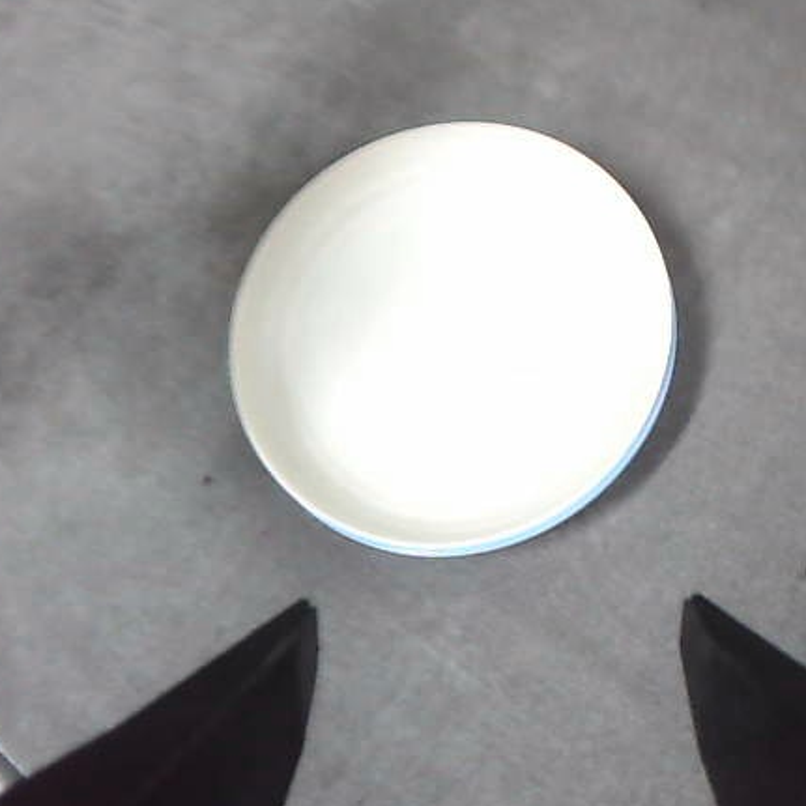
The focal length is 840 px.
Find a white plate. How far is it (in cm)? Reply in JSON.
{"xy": [453, 318], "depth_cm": 40.9}
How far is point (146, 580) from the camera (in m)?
0.403
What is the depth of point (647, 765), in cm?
32.6
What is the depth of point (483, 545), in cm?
34.3
